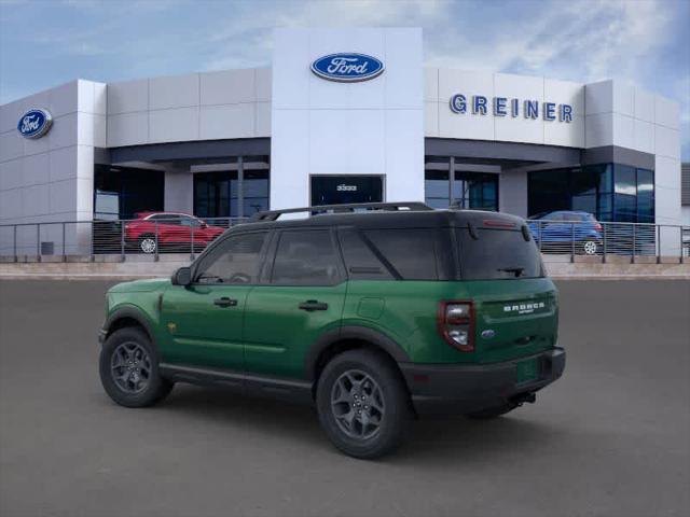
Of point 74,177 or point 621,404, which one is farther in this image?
point 74,177

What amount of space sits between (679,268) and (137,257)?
2011 cm

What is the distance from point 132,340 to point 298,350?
7.27 ft

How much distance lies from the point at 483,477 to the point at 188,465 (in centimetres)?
212

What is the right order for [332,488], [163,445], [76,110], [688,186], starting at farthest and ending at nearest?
1. [688,186]
2. [76,110]
3. [163,445]
4. [332,488]

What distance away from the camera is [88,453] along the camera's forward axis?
4.89 metres

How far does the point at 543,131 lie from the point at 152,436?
88.0ft

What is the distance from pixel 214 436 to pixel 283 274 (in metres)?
1.50

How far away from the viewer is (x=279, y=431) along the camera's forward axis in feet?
18.1

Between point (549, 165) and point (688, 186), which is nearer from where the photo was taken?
point (549, 165)

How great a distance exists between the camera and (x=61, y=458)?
4793mm

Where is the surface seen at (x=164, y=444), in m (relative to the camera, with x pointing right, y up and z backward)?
(-1.47, -1.51, -5.14)

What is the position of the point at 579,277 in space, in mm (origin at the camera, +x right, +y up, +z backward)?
(8124, -654, -21969)

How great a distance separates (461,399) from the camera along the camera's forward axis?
446cm

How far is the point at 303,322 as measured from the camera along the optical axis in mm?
5098

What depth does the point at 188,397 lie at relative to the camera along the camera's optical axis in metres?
6.81

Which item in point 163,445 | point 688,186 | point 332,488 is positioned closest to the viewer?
point 332,488

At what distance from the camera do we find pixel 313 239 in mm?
5352

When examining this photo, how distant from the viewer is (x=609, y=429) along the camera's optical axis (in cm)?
570

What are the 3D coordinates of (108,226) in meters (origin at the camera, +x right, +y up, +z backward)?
(-8.86, 1.19, -23.73)

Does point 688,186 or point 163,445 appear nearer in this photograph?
point 163,445

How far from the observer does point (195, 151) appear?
1105 inches

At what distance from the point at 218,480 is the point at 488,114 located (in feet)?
85.0
